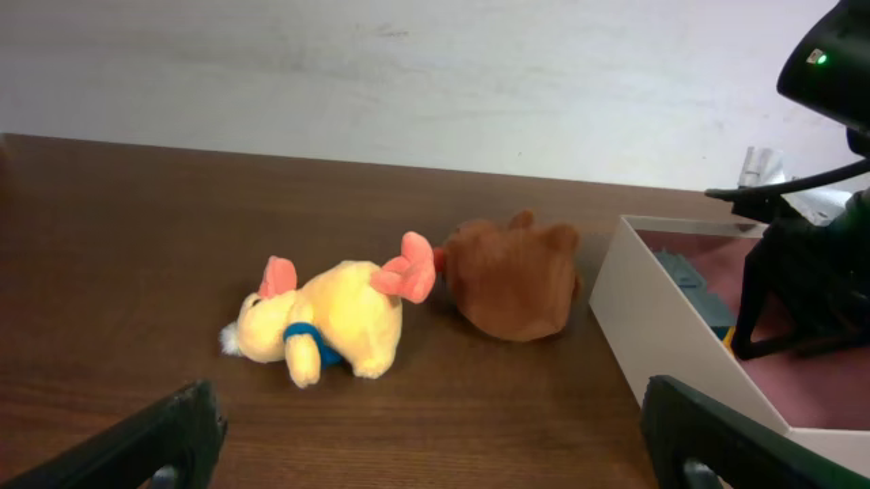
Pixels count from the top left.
1. I'm about to grab the brown plush toy. How wide is it? Use cm.
Probably around 10.2 centimetres.
2. what depth is the brown plush toy at
Use cm.
The depth is 32.8 centimetres.
